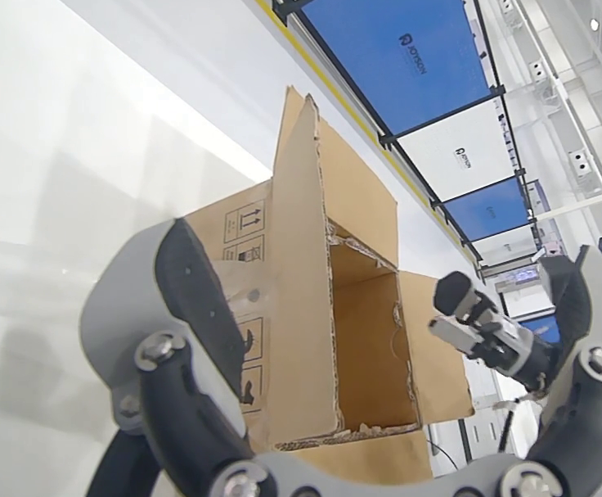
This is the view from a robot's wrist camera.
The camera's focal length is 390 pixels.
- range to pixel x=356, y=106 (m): 3.06
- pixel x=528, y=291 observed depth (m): 5.62
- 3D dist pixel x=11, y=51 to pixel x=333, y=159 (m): 0.33
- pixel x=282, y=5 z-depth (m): 2.35
